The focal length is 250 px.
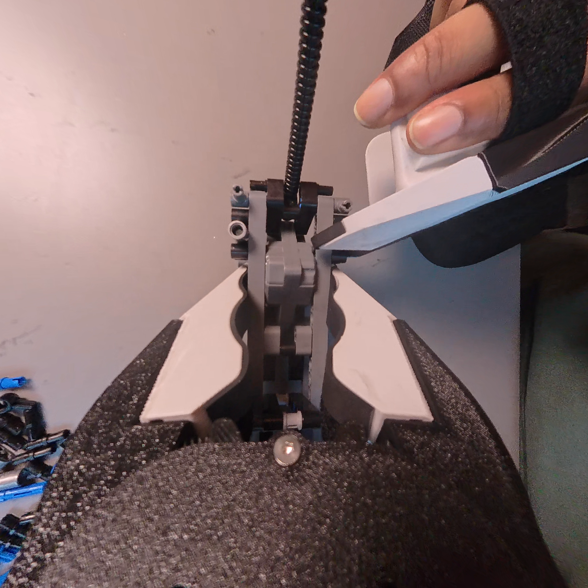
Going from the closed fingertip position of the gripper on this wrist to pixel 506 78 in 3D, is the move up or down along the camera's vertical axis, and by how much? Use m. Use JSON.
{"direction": "up", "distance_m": 0.054}

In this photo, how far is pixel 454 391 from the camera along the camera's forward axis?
69 mm

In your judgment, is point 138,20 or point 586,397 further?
point 586,397

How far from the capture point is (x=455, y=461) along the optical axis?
0.054 metres

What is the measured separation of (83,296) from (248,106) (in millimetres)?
159

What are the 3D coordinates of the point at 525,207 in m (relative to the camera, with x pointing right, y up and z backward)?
(0.200, 0.075, -0.213)

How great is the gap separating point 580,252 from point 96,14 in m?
0.440

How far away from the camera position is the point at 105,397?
0.066 m

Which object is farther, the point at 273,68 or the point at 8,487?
the point at 273,68

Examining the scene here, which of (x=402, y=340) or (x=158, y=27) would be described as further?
(x=158, y=27)

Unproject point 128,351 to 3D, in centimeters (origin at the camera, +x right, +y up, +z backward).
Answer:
(-9.7, -3.3, -14.4)

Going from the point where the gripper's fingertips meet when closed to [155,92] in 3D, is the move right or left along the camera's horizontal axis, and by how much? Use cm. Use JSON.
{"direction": "left", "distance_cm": 8.5}

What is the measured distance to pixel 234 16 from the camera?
16.7 centimetres

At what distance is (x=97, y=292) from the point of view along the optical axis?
140 mm

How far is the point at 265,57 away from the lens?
0.173 metres

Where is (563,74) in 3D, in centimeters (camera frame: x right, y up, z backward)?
(8.0, 6.6, -7.4)

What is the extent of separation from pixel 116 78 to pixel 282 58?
10.9 cm

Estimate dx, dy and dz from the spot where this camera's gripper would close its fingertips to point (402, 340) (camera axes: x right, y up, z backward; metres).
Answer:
(0.038, -0.030, 0.067)

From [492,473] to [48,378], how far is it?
0.192 metres

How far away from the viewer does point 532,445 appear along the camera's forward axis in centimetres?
21.3

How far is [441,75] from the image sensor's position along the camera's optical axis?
84 millimetres

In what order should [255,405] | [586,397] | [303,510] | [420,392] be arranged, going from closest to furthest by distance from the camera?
[303,510] < [420,392] < [255,405] < [586,397]

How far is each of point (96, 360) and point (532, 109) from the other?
0.219 metres

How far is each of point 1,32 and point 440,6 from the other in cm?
22.2

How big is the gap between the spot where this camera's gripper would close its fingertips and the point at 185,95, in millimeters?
132

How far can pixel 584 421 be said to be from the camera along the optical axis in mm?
191

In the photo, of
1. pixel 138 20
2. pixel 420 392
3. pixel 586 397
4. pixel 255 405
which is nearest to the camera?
pixel 420 392
